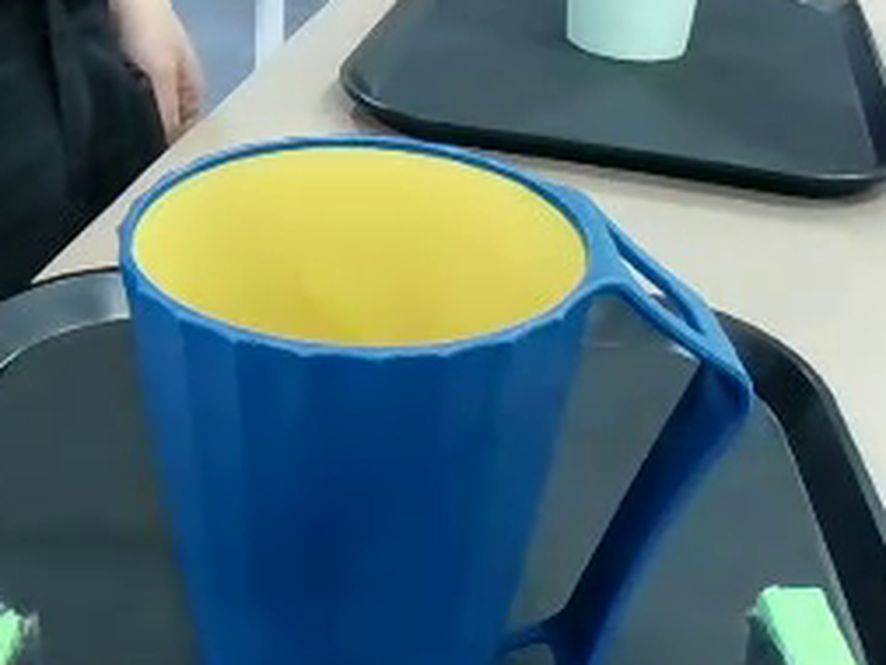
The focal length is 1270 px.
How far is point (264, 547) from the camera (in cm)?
19.0
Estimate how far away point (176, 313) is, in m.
0.17
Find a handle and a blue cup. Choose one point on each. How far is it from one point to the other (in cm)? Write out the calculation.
Handle: pixel (719, 400), depth ~ 21.3 cm
Blue cup: pixel (369, 383), depth ~ 16.9 cm
Offset in the image plane ~ 6.0 cm
Depth offset = 21.3 - 16.9 = 4.4 cm
Total distance = sqrt(offset in the image plane**2 + depth offset**2) = sqrt(6.0**2 + 4.4**2) = 7.4 cm
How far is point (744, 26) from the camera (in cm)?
70.2
